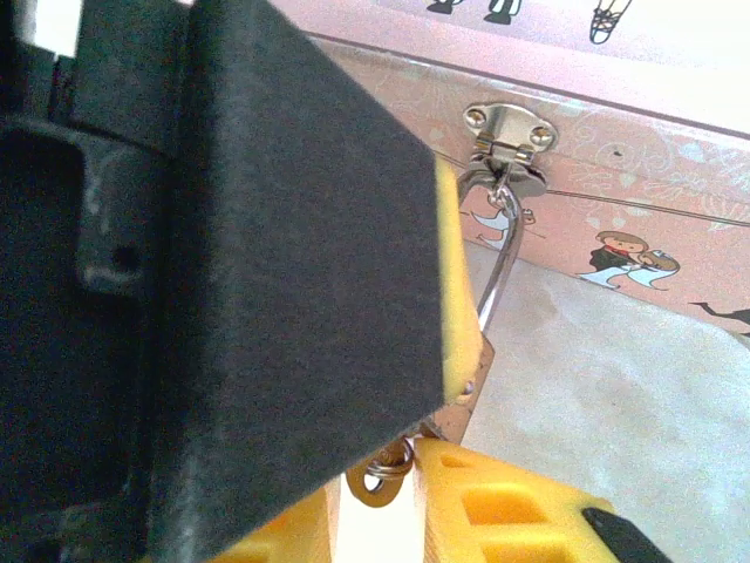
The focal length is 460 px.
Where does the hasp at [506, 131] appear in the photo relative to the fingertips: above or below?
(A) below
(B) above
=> B
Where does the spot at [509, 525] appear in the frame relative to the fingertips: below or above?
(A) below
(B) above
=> A
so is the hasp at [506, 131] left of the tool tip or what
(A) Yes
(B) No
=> B
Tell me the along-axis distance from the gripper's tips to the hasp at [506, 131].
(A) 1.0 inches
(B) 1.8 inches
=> B
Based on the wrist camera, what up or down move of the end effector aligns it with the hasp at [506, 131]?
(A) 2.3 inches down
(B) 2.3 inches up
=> B
